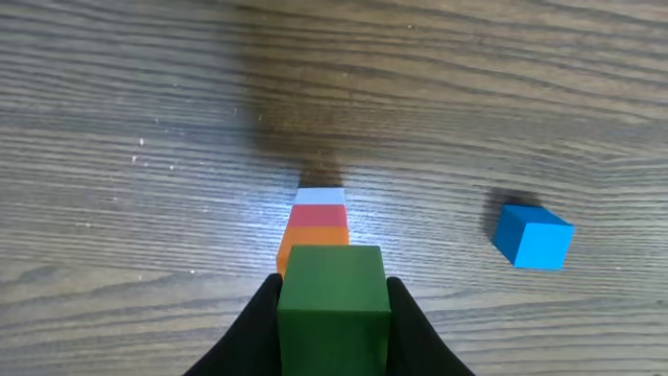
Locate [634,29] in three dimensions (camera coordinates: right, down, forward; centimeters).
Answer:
(15.1, -8.1, 17.1)

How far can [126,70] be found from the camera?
0.563ft

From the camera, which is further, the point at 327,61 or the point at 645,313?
the point at 645,313

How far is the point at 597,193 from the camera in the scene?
0.194 metres

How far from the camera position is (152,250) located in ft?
0.661

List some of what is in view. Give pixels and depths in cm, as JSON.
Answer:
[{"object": "blue cube", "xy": [532, 235], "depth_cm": 17.3}, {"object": "green cube", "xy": [332, 301], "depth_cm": 8.3}, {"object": "orange cube", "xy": [317, 235], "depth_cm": 13.5}]

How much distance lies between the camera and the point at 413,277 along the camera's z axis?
20.9 cm

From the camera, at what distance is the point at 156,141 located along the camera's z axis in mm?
183

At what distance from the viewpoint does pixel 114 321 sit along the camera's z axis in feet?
0.709

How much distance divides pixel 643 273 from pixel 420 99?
18.0 centimetres

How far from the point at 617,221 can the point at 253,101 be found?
220mm

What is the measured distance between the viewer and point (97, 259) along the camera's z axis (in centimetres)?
20.3

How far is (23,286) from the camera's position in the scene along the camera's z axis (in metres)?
0.207

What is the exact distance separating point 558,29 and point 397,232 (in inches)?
5.23

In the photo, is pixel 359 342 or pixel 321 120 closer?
pixel 359 342

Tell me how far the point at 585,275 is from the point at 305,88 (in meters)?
0.203

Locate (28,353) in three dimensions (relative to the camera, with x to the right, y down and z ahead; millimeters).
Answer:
(-198, 106, 222)

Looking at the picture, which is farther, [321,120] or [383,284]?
[321,120]
